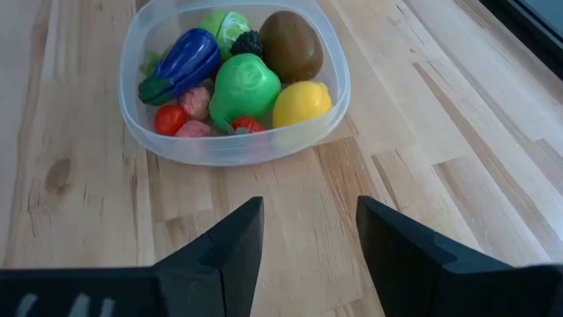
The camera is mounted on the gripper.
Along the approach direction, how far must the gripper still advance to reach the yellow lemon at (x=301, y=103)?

111 millimeters

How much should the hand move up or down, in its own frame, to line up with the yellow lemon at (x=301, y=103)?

21 millimeters up

